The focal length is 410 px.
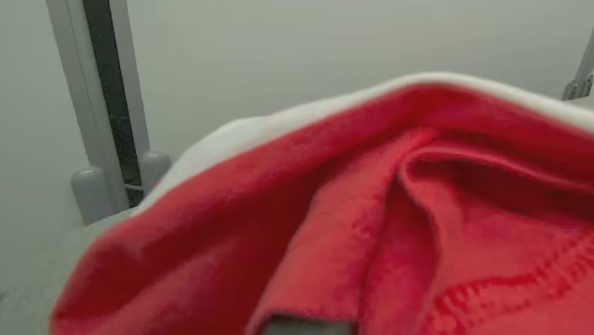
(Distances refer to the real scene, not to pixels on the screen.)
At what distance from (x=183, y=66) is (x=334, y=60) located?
225mm

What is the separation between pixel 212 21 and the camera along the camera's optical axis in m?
0.540

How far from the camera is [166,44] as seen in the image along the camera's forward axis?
536mm

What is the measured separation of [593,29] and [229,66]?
90.6cm

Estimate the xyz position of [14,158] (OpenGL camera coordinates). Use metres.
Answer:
(-0.325, 0.012, -0.538)

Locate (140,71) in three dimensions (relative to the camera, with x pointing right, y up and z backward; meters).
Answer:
(-0.192, 0.121, -0.545)

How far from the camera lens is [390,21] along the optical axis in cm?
64.1

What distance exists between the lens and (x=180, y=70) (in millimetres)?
563

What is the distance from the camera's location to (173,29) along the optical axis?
1.737 ft

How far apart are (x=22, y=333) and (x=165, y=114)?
35.5cm

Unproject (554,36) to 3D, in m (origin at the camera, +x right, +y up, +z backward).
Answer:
(0.588, 0.300, -0.833)

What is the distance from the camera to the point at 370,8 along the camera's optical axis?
2.011ft

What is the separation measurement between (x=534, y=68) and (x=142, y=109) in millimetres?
828

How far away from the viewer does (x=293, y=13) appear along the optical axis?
0.574 m

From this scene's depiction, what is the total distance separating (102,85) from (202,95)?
0.388 ft

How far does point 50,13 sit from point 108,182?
0.755 ft

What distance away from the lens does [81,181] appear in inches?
23.04

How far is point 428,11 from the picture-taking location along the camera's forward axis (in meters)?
0.658
